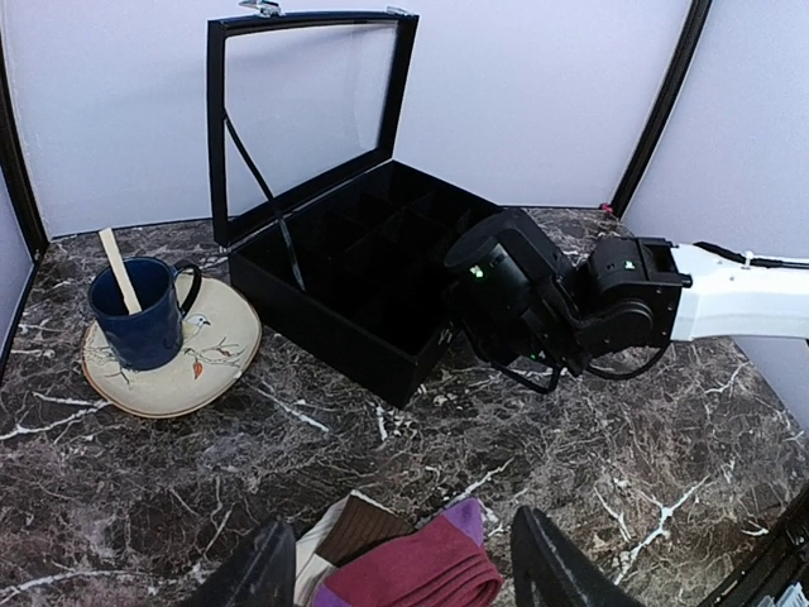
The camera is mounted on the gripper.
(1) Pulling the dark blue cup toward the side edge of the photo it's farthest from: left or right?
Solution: Right.
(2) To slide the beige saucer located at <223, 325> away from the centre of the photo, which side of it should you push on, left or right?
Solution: Right.
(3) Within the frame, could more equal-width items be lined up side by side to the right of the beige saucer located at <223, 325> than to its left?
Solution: Yes.
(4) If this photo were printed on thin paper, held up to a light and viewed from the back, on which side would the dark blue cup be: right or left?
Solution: Right.
